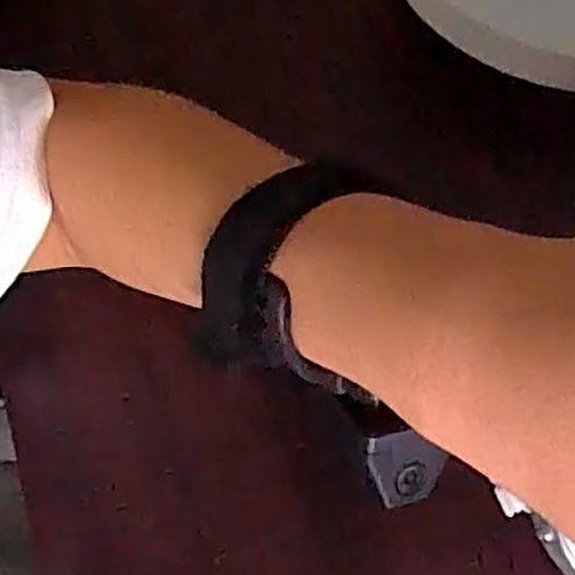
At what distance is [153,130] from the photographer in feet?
0.984

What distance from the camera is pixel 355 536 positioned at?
0.317 m

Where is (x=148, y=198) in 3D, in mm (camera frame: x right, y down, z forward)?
(-54, -35, 314)

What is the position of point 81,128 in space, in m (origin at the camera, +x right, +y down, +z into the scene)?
(-0.078, -0.061, 0.305)

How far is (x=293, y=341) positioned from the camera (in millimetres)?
210

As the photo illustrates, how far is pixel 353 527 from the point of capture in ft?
1.042

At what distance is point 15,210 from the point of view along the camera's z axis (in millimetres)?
289

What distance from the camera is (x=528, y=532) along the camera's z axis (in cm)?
30.0

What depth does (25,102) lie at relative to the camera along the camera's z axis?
0.298 m

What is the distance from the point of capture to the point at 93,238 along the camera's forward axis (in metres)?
0.323

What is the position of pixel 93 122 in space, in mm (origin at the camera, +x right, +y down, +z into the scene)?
(-73, -63, 303)

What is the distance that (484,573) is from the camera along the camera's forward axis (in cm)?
30.1
